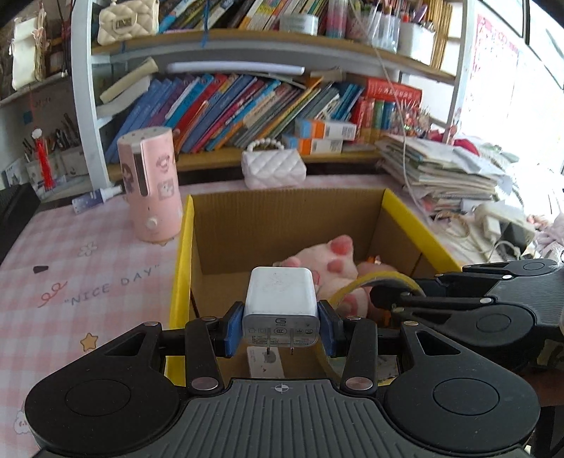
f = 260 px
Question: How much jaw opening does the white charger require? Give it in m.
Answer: 0.04 meters

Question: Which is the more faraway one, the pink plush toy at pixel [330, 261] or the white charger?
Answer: the pink plush toy

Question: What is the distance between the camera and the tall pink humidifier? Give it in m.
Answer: 0.29 meters

